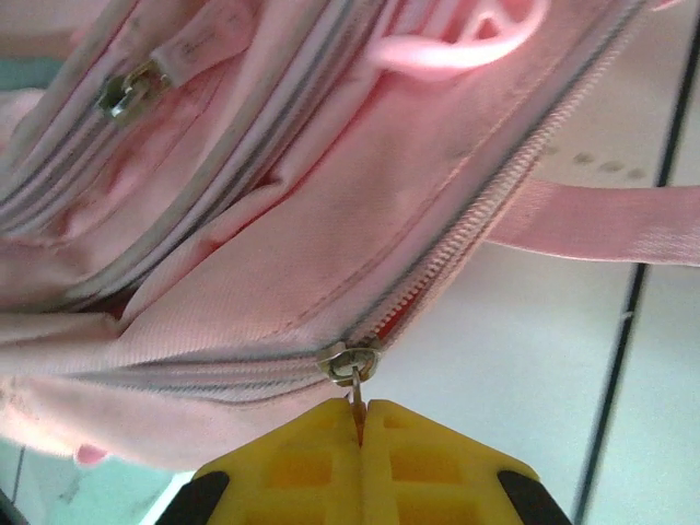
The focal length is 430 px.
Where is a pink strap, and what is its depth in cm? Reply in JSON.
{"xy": [650, 224], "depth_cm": 13.7}
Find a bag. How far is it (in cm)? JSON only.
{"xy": [246, 185], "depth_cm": 10.6}
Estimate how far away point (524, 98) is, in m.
0.093
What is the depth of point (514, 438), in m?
0.160
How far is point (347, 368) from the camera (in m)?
0.094
